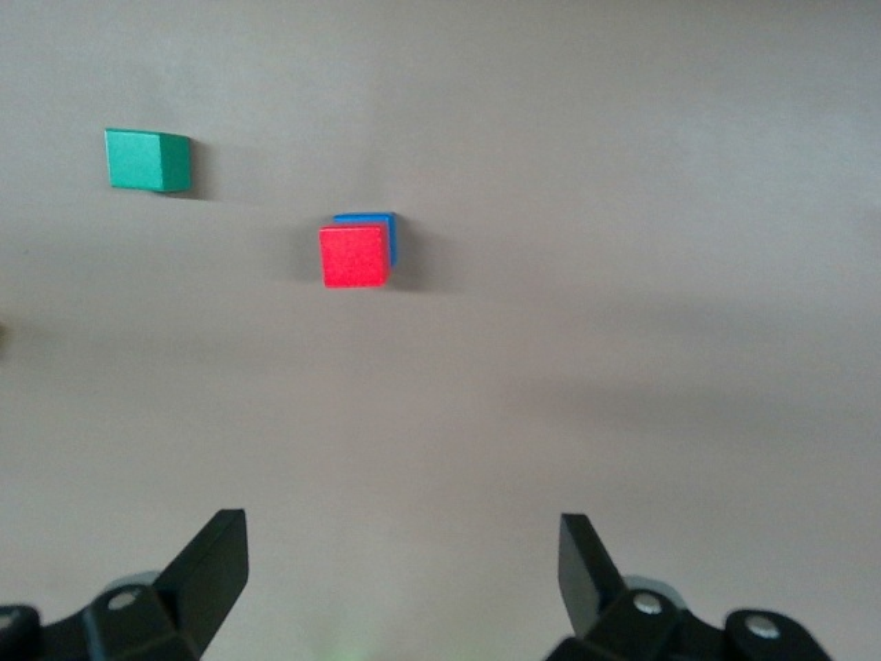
the small glossy red block, width
Say it as you would aloud.
Answer: Fifty-four millimetres.
